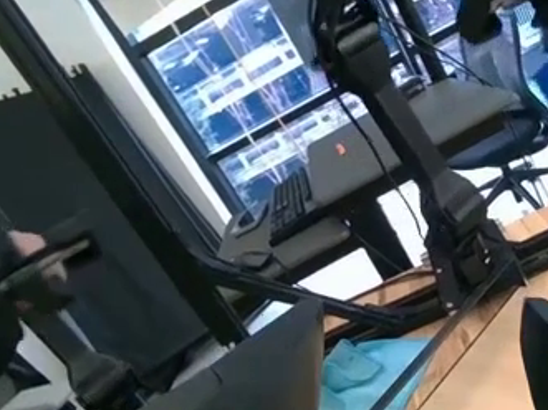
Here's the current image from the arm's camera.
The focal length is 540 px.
pixel (191,270) distance from lens - 0.80 m
pixel (245,40) z distance from camera - 4.30 m
pixel (43,189) camera distance - 3.72 m
